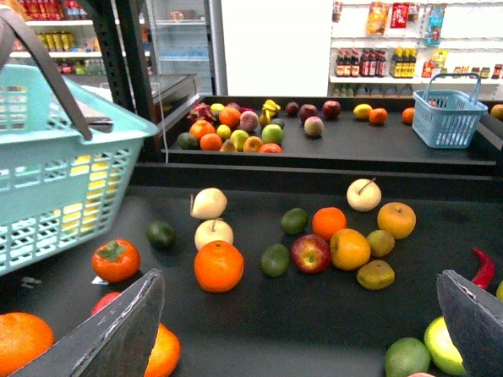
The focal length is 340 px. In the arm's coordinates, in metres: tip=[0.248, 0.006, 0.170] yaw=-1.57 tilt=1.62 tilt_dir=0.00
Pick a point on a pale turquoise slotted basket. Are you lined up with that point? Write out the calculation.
Pale turquoise slotted basket: pixel (58, 161)
Spot straight below the gripper: below the image
Error right in the image ≈ -0.264 m
Error up in the image ≈ 0.300 m
Image right, in the arm's axes = (cos(yaw), sin(yaw)) = (cos(-1.57), sin(-1.57)) = (0.001, -1.000)
Image up, in the arm's axes = (-sin(yaw), cos(yaw)) = (1.000, 0.001)
Move = error right * image right + error up * image up = -0.264 * (0.001, -1.000) + 0.300 * (1.000, 0.001) = (0.300, 0.264) m
Goal = tip + move = (0.248, 0.006) + (0.300, 0.264) = (0.548, 0.270) m
Length of the move = sqrt(0.300^2 + 0.264^2) = 0.400 m
Lined up (within 0.02 m)? 0.400 >= 0.02, so no
